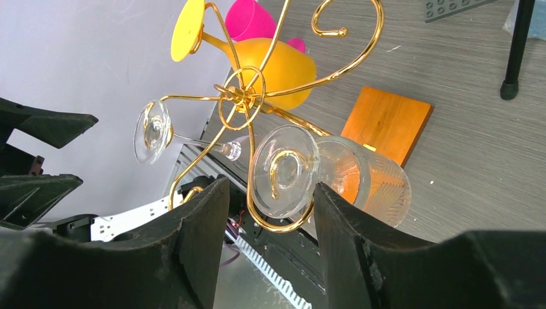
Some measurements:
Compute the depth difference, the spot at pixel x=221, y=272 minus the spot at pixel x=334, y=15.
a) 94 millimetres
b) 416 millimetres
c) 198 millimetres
a
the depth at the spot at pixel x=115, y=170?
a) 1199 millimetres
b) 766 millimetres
b
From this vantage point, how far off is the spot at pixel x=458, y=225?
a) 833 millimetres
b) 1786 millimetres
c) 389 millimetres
c
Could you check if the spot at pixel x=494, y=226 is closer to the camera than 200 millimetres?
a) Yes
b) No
b
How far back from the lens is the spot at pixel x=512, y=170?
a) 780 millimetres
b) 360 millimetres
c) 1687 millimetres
b
